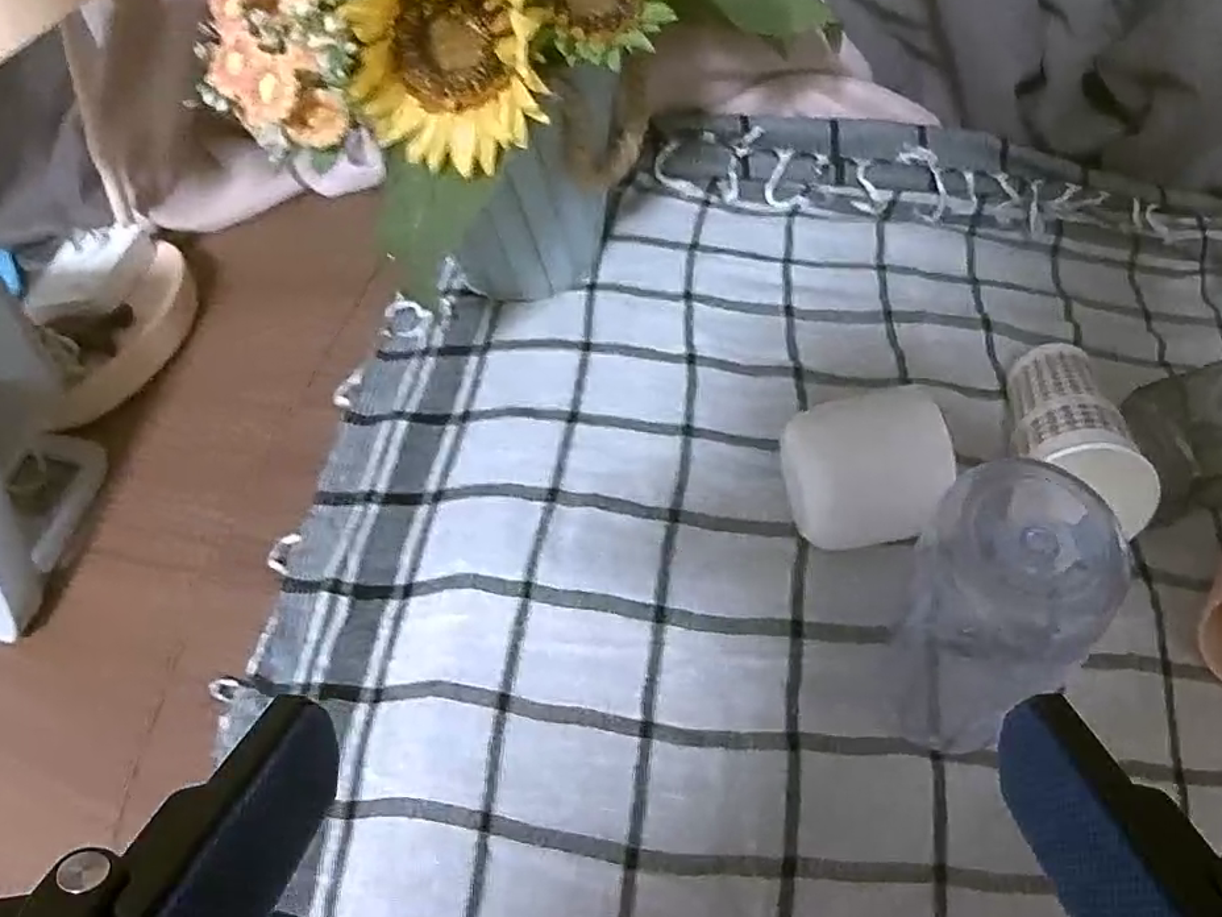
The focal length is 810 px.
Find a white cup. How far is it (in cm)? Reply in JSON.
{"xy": [869, 468], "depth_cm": 32.9}
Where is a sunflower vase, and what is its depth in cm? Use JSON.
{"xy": [533, 211], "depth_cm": 43.0}
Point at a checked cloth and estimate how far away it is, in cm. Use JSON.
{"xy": [626, 764], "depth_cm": 31.2}
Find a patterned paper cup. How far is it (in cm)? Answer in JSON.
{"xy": [1080, 435], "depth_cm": 32.2}
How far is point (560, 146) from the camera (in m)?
0.40
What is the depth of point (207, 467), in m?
0.42
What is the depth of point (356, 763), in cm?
31.2
